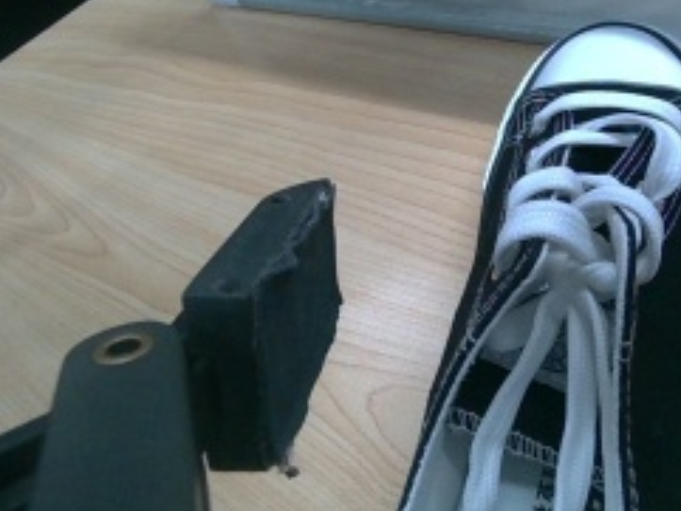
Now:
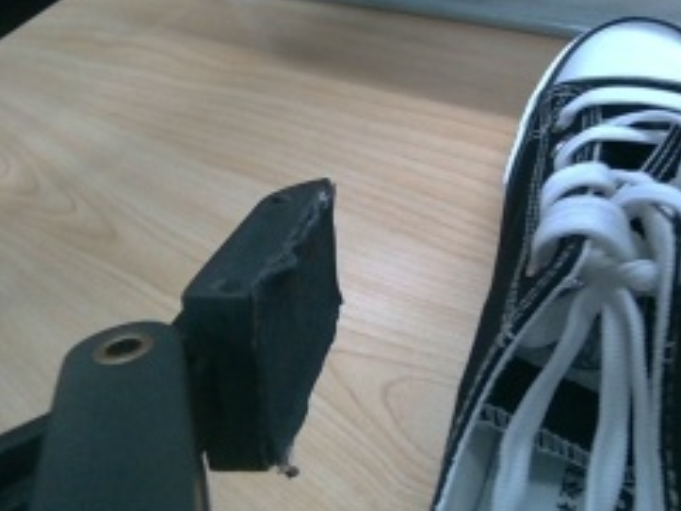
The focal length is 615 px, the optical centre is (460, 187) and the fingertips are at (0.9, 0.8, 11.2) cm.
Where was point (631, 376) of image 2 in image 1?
[596, 377]
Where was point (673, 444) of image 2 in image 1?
[632, 442]
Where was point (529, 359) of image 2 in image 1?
[499, 363]
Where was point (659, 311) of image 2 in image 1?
[616, 312]
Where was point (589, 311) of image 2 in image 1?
[555, 314]
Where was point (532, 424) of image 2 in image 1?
[502, 427]
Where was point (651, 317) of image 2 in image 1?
[610, 318]
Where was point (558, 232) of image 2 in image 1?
[519, 236]
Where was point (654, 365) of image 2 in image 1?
[613, 365]
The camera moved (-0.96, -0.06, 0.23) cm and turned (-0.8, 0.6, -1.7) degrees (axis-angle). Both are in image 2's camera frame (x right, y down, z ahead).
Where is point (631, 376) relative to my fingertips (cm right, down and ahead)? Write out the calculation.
In image 1: (596, 377)
Lens distortion: small
Corrected for the turn = (596, 377) rotated by (0.8, -0.6, 1.7) degrees = (583, 371)
Shift in x = 583 - 631 = -48 px
Pixels from centre = 583 - 460 = 123 px
Depth = (focal length * move right - pixels from centre * move ahead) / shift = (615 * (-0.96) - 123 * 0.23) / (-48) = (-590.4 - 28.29) / (-48) = -618.69 / (-48) = 12.9 cm
Right of the camera = (x - centre x) * depth / focal length = (631 - 460) * 12.9 / 615 = 3.6 cm
Down from the camera = (y - centre y) * depth / focal length = (376 - 187) * 12.9 / 615 = 4.0 cm
Offset = (right, down, depth) - fingertips = (3.6, 4.0, 12.9) - (0.9, 0.8, 11.2) = (2.7, 3.2, 1.7) cm
Is that point where the fingertips would close? no
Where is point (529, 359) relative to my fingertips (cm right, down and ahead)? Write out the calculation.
In image 1: (499, 363)
Lens distortion: small
Corrected for the turn = (499, 363) rotated by (0.8, -0.6, 1.7) degrees = (487, 355)
Shift in x = 487 - 529 = -42 px
Pixels from centre = 487 - 460 = 27 px
Depth = (focal length * move right - pixels from centre * move ahead) / shift = (615 * (-0.96) - 27 * 0.23) / (-42) = (-590.4 - 6.21) / (-42) = -596.61 / (-42) = 14.2 cm
Right of the camera = (x - centre x) * depth / focal length = (529 - 460) * 14.2 / 615 = 1.6 cm
Down from the camera = (y - centre y) * depth / focal length = (359 - 187) * 14.2 / 615 = 4.0 cm
Offset = (right, down, depth) - fingertips = (1.6, 4.0, 14.2) - (0.9, 0.8, 11.2) = (0.7, 3.2, 3.0) cm
Is that point where the fingertips would close? no
